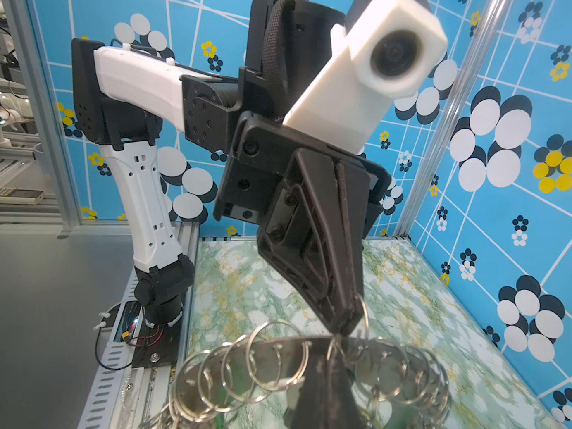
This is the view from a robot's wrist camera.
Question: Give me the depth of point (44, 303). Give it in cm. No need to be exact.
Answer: 60 cm

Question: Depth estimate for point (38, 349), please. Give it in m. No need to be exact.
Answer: 0.53 m

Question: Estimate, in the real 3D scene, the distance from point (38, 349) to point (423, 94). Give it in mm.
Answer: 1011 mm

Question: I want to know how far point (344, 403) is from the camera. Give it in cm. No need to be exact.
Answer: 7 cm

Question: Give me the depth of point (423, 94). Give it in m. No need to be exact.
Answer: 0.77 m

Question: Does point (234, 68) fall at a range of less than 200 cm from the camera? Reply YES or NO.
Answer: YES

